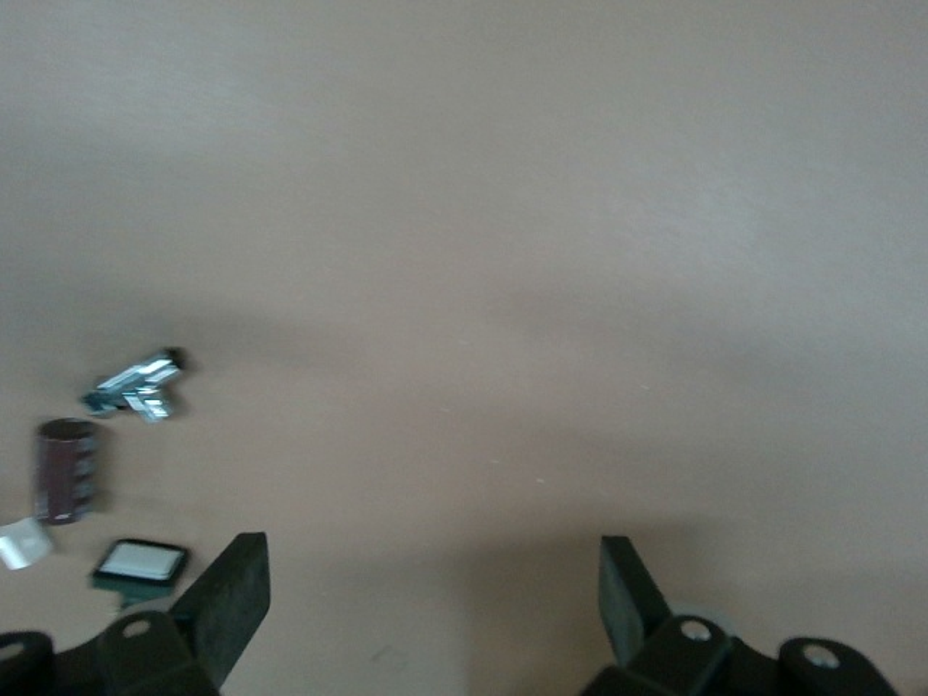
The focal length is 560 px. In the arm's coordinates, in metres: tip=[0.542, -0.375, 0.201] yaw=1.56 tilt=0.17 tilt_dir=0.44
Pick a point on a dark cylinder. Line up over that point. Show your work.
Dark cylinder: at (65, 469)
Where the gripper would land: (427, 373)
Gap right in the image: about -0.225 m
Gap up in the image: about -0.046 m
Image right, in the arm's axes = (cos(yaw), sin(yaw)) = (cos(1.56), sin(1.56)) = (0.011, 1.000)
Image up, in the arm's axes = (-sin(yaw), cos(yaw)) = (-1.000, 0.011)
Move = gap right * image right + gap up * image up = -0.225 * (0.011, 1.000) + (-0.046) * (-1.000, 0.011) = (0.044, -0.226) m
Target = tip + move = (0.542, -0.375) + (0.044, -0.226) = (0.586, -0.601) m
Distance to move = sqrt(0.044^2 + (-0.226)^2) = 0.230 m
Lined up before moving (within 0.02 m)? 0.230 >= 0.02, so no
